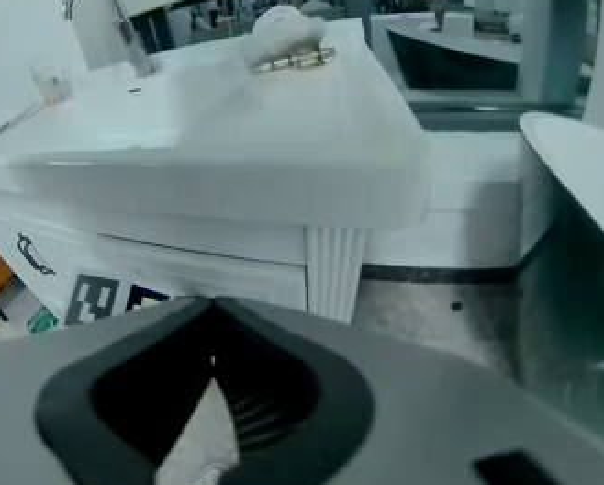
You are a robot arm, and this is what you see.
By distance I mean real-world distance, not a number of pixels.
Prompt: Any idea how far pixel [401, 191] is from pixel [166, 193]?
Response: Roughly 16.1 cm.

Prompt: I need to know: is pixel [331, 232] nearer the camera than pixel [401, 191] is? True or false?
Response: false

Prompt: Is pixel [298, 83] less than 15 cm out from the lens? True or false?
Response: false

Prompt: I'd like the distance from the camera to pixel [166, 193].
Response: Roughly 18.8 cm.

